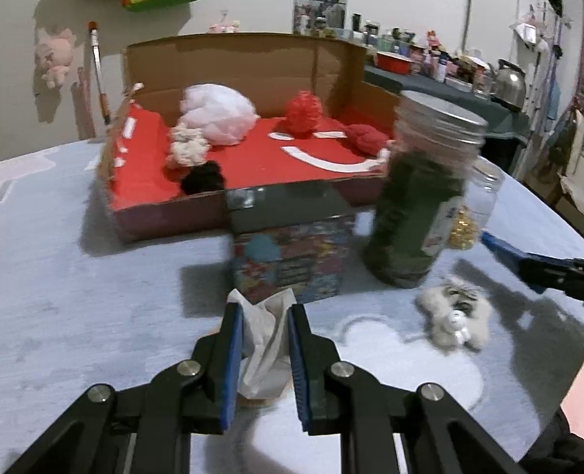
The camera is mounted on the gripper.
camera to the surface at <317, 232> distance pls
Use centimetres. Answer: Around 15.2 centimetres.
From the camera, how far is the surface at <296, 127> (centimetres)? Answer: 39.0 centimetres from the camera.
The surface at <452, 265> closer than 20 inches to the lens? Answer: Yes.
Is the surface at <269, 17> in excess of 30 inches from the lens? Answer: Yes.
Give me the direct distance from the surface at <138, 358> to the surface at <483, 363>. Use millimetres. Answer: They're about 215 millimetres apart.
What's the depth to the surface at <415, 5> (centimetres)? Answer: The depth is 127.0 centimetres.
